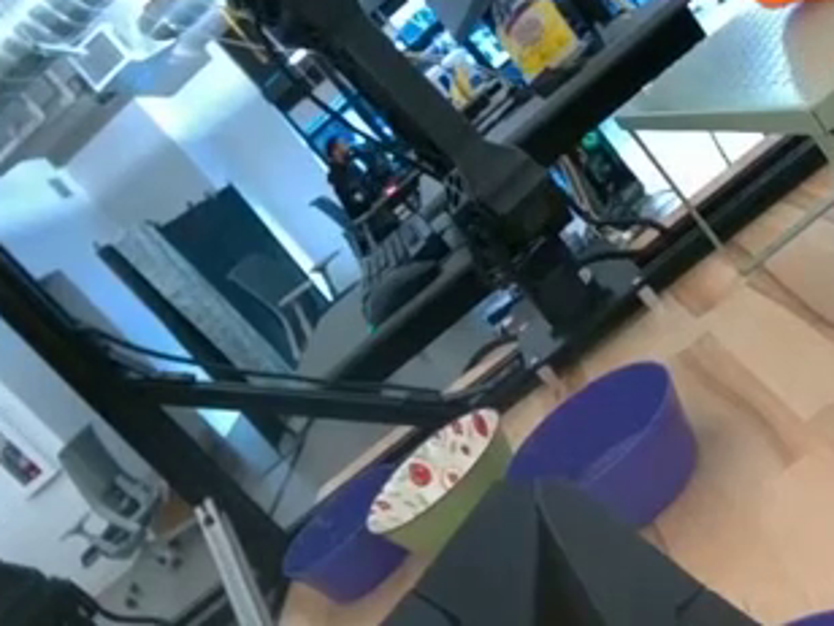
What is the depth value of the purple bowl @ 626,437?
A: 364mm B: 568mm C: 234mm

B

